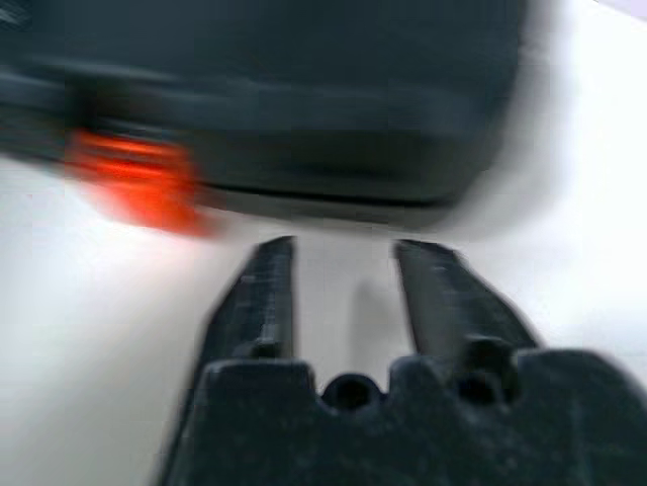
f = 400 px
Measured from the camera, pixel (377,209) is 128 millimetres away.
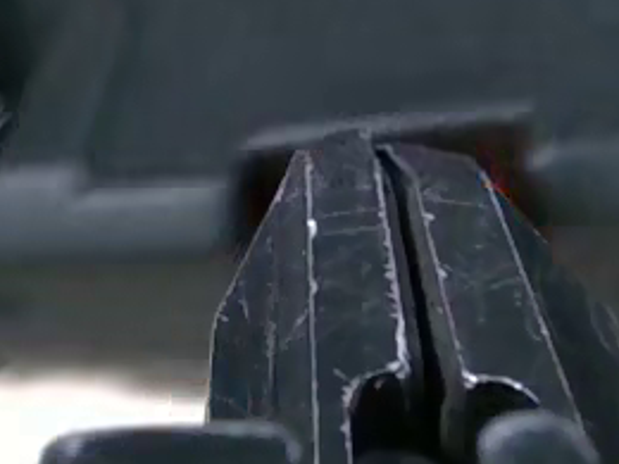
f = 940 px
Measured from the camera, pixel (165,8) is 137 millimetres away.
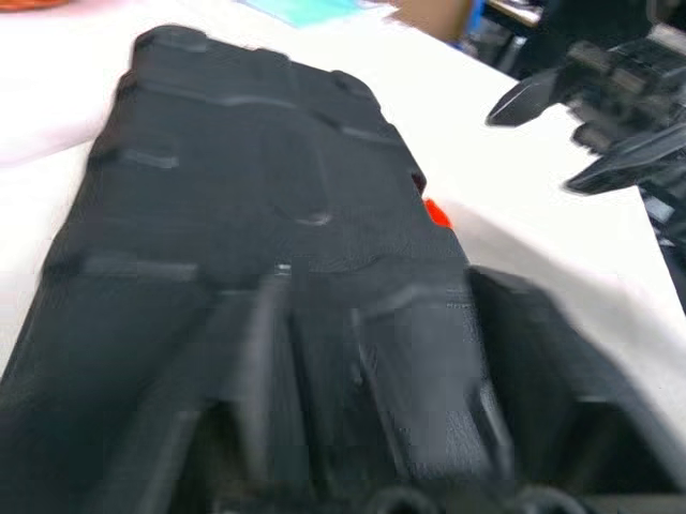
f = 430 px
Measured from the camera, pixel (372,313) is 122 millimetres away.
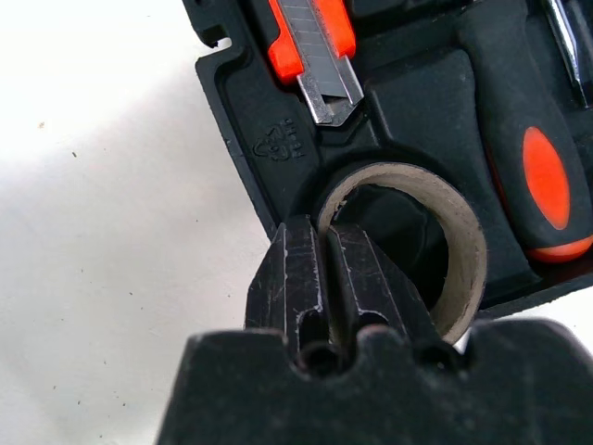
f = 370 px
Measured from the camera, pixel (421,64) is 113 millimetres away.
